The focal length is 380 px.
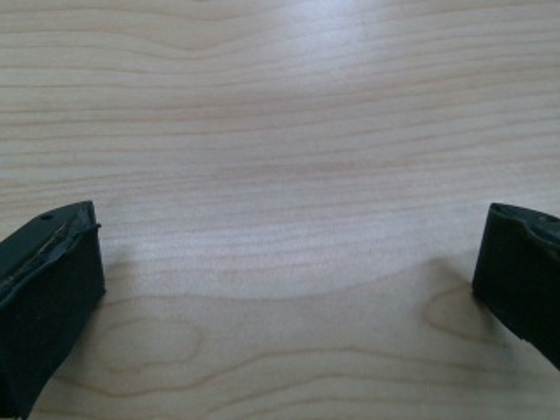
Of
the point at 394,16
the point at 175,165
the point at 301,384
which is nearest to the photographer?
the point at 301,384

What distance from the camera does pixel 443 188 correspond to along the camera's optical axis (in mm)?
144

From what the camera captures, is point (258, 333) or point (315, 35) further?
point (315, 35)

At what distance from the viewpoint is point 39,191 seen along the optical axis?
0.133m

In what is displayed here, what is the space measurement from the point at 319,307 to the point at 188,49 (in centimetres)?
12.6

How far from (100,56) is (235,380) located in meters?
0.148

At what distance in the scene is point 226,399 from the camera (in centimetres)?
11.0

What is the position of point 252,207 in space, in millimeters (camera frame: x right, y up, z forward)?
(-10, 1, 137)

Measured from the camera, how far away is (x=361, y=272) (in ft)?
0.423

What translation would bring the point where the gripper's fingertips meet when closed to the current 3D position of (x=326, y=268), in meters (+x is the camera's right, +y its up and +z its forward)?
(0.015, -0.012, 0.015)

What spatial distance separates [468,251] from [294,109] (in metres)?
0.083

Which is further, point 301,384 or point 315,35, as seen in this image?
point 315,35

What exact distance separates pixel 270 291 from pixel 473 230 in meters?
0.068

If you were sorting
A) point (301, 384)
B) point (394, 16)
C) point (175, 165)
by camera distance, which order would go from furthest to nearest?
point (394, 16), point (175, 165), point (301, 384)

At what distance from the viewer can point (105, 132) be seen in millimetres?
148

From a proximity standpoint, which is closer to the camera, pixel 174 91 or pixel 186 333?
pixel 186 333

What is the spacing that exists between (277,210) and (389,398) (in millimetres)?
68

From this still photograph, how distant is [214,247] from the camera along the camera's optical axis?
0.425ft

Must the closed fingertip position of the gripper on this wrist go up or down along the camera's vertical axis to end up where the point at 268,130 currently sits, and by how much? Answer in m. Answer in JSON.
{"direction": "up", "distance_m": 0.039}

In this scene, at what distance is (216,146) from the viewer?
0.147 m

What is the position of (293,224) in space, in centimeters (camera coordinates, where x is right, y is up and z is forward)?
(0.4, -0.5, 13.5)

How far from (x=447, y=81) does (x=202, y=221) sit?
0.391 feet

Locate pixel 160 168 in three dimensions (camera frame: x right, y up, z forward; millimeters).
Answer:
(-46, 16, 142)

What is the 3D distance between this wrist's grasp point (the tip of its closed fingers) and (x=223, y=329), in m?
0.035

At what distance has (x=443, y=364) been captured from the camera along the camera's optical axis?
0.118 metres

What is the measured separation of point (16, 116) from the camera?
149 millimetres

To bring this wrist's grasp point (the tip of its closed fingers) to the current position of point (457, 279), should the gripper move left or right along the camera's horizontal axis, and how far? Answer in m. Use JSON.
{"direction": "right", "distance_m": 0.049}
